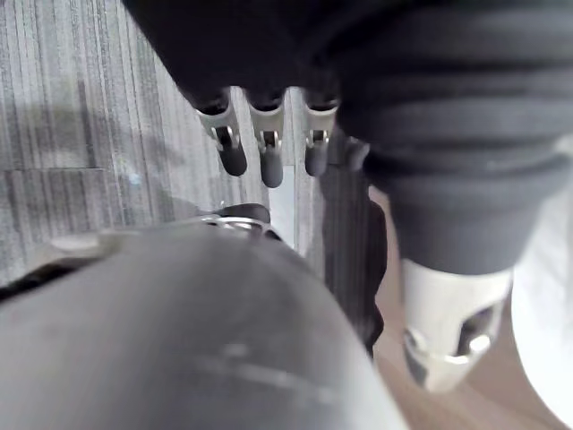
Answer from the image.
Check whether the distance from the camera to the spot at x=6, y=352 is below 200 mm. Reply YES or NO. YES
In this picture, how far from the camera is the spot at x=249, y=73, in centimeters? 8.1 cm
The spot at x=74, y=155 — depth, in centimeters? 46.9 cm
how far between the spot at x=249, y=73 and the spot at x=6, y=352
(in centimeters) 10.4 cm
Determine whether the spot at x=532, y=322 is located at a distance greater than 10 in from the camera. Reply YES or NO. YES
